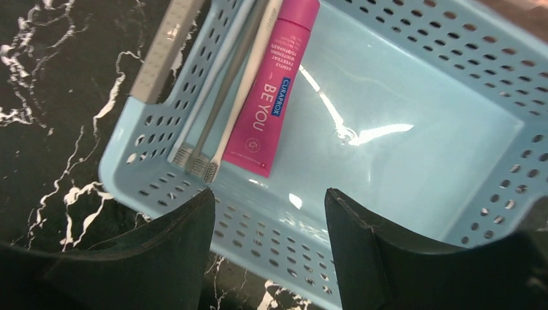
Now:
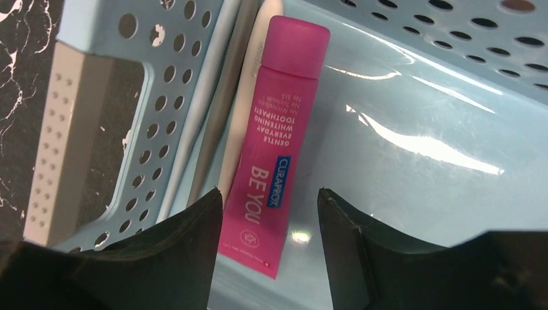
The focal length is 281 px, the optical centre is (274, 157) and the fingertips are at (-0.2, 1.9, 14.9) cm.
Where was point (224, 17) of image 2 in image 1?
out of view
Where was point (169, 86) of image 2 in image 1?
[218, 23]
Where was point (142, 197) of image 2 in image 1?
[182, 103]
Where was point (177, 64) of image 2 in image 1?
[225, 10]
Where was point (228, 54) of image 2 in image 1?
[252, 14]
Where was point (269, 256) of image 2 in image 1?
[266, 159]
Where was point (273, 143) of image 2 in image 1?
[281, 67]
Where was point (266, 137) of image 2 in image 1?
[278, 63]
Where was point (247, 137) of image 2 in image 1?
[263, 65]
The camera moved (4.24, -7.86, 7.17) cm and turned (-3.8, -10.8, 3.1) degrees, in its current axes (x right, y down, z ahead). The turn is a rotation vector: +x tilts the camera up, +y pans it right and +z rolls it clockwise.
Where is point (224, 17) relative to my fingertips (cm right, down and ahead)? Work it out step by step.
Same point in image 1: out of view, so can't triangulate
Estimated depth: about 14.2 cm
Right of the camera = (x - centre x) * depth / focal length = (224 - 274) * 14.2 / 281 = -2.5 cm
Down from the camera = (y - centre y) * depth / focal length = (17 - 157) * 14.2 / 281 = -7.1 cm
From the fingertips = (right, down, depth) - fingertips = (-2.5, -7.1, 14.2) - (-0.2, 1.9, 14.9) = (-2.3, -9.0, -0.7) cm
Would closing now pinch that exact spot? no
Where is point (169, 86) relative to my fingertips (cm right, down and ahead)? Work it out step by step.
Same point in image 1: (218, 23)
Lens distortion: small
Corrected for the turn = (218, 23) rotated by (3.8, 10.8, -3.1) degrees = (263, 5)
Shift in x = 263 - 169 = 94 px
Pixels from centre = 263 - 274 = -11 px
Depth = (focal length * move right - pixels from centre * move ahead) / shift = (281 * 4.24 - (-11) * 7.17) / 94 = (1191.44 - (-78.87)) / 94 = 1270.31 / 94 = 13.5 cm
Right of the camera = (x - centre x) * depth / focal length = (169 - 274) * 13.5 / 281 = -5.0 cm
Down from the camera = (y - centre y) * depth / focal length = (86 - 157) * 13.5 / 281 = -3.4 cm
From the fingertips = (right, down, depth) - fingertips = (-5.0, -3.4, 13.5) - (-0.2, 1.9, 14.9) = (-4.8, -5.3, -1.4) cm
Would closing now pinch that exact spot? no
